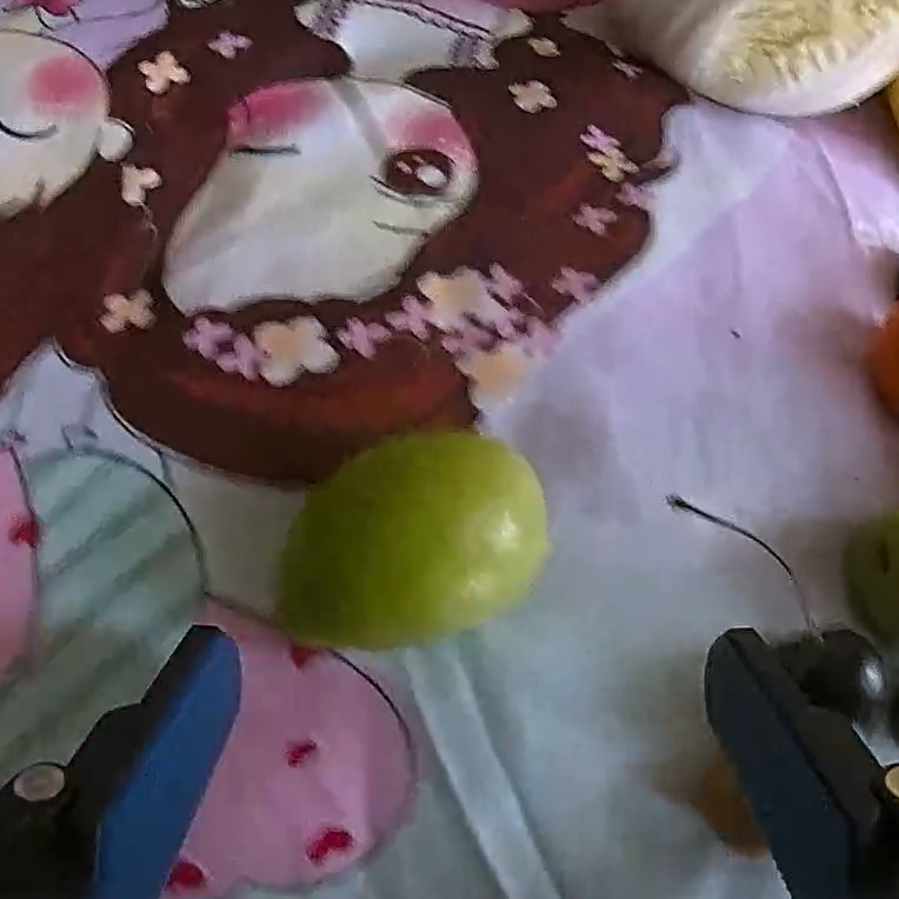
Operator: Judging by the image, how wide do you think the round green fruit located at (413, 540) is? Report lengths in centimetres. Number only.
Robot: 4.8
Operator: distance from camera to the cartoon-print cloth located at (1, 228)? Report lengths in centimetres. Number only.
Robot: 15.2
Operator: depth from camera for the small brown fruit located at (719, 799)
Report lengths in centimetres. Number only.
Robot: 13.7
